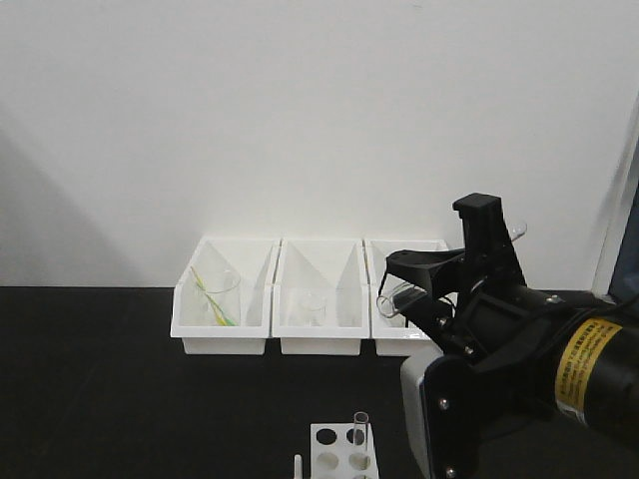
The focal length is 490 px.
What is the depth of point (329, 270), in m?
0.970
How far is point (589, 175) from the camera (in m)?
0.897
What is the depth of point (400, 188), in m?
0.910
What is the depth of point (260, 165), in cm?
89.8
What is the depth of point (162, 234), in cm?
95.6
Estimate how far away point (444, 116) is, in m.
0.858
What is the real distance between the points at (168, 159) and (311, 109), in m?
0.277
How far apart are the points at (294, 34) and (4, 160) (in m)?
0.575
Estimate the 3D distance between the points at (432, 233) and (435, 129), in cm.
19.9
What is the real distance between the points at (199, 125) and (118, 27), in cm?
19.8
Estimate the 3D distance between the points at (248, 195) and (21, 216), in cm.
44.0
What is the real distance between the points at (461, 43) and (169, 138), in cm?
53.0
